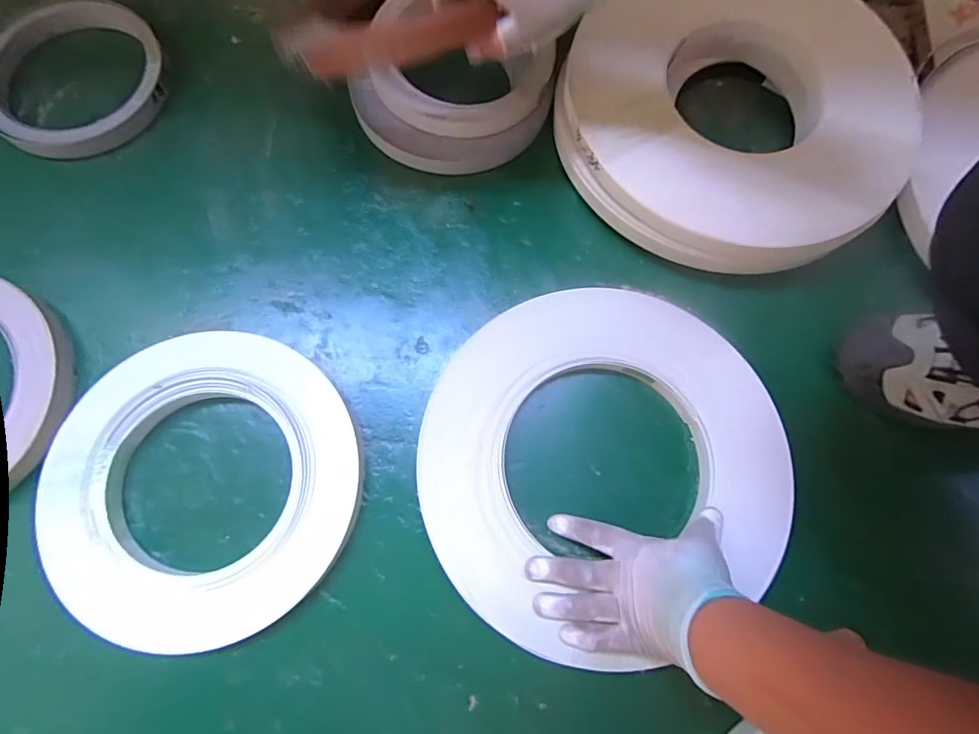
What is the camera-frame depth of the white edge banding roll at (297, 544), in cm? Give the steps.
Edge pixels: (35, 493), (359, 493)
Actual size across the view: about 30.5 cm
Size in pixels = 359 - 35 = 324 px
Focal length: about 480 px
Distance from the camera = focal length * actual size / size in pixels = 480 * 30.5 / 324 = 45.2 cm
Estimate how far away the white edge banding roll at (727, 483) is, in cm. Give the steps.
Edge pixels: (603, 286), (603, 671)
Actual size across the view: about 37.3 cm
Size in pixels = 671 - 286 = 385 px
Distance from the camera = focal length * actual size / size in pixels = 480 * 37.3 / 385 = 46.5 cm
